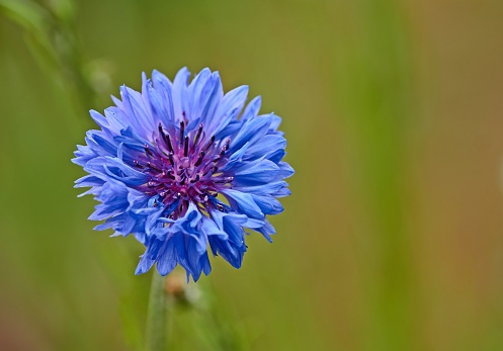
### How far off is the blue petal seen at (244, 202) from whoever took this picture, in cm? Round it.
18 cm.

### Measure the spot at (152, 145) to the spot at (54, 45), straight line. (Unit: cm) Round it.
5 cm.

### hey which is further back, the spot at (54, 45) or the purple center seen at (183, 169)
The spot at (54, 45).

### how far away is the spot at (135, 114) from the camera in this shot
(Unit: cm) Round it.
18 cm.

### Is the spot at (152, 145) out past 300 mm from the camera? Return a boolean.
False

